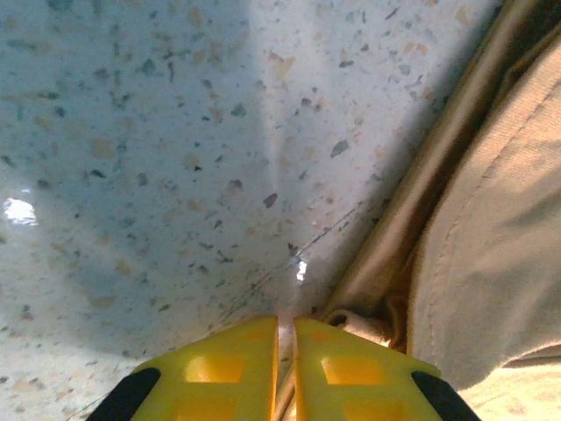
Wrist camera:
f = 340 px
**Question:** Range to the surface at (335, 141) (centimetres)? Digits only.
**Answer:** 7.2

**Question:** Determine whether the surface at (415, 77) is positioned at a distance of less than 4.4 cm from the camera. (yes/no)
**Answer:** no

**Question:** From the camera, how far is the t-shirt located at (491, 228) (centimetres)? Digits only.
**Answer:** 9.1

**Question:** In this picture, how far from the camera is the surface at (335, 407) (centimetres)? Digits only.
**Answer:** 5.3

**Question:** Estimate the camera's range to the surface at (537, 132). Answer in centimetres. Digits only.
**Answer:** 7.9

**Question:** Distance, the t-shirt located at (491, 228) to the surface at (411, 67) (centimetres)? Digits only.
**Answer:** 5.0

